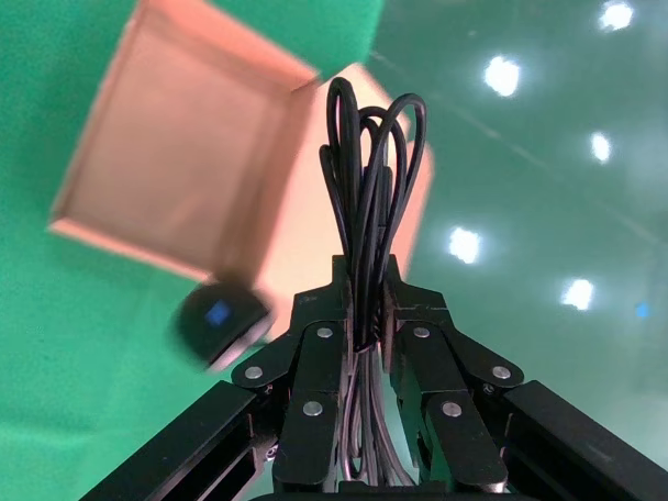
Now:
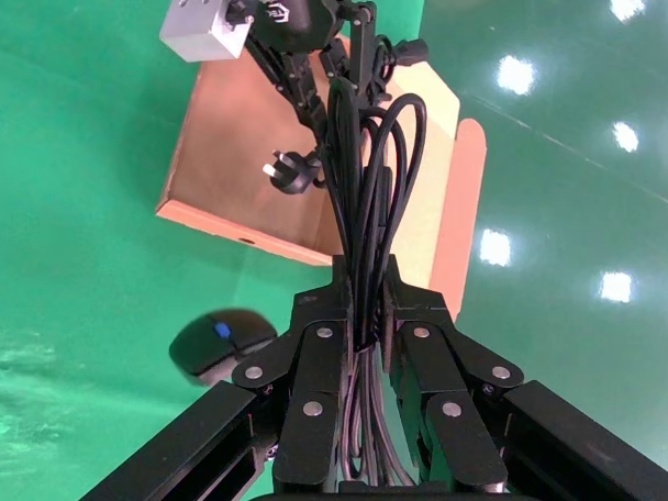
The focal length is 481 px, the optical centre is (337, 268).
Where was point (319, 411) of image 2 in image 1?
on the gripper
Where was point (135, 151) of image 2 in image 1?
[31, 154]
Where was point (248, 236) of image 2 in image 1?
[153, 258]
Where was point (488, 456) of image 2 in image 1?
on the gripper
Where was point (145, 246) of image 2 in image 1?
[36, 260]
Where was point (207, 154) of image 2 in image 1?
[117, 162]
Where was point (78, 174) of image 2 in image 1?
out of view
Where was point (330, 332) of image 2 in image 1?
on the gripper
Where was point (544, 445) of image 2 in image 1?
on the gripper
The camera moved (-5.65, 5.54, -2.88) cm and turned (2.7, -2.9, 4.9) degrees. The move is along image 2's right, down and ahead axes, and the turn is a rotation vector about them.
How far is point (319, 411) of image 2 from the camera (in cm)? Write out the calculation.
In image 1: it moves with the camera, so can't triangulate
Estimated depth ~ 8.9 cm
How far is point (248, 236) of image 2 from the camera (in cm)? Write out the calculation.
In image 1: (153, 258)
Lens distortion: small
Without the rotation = (153, 258) rotated by (-2.7, 2.9, -4.9) degrees = (181, 295)
Shift in x = 181 - 248 = -67 px
Pixels from centre = 181 - 337 = -156 px
Depth = (focal length * move right - pixels from centre * move ahead) / shift = (481 * (-5.65) - (-156) * (-2.88)) / (-67) = (-2717.65 - 449.28) / (-67) = -3166.93 / (-67) = 47.3 cm
